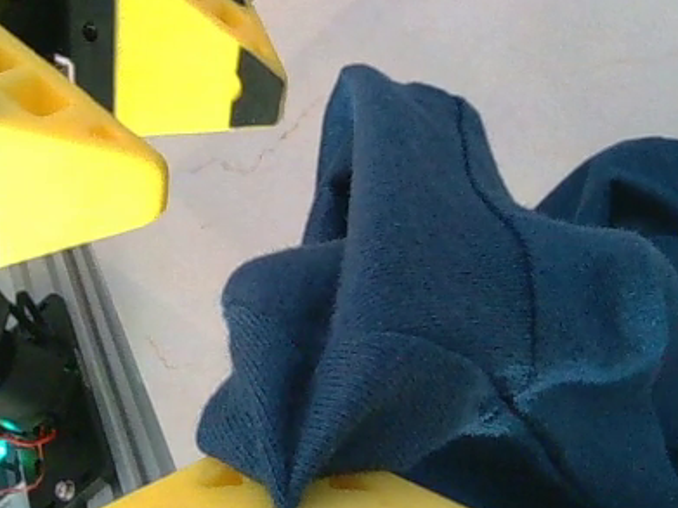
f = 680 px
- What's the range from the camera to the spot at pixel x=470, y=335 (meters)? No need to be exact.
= 0.10
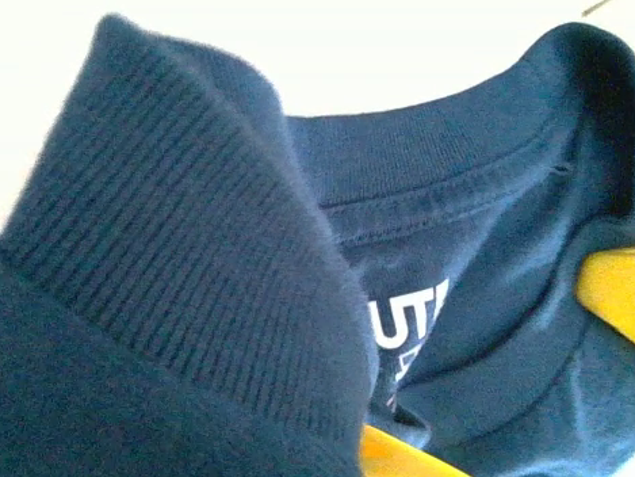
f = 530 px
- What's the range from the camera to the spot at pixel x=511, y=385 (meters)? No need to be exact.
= 0.17
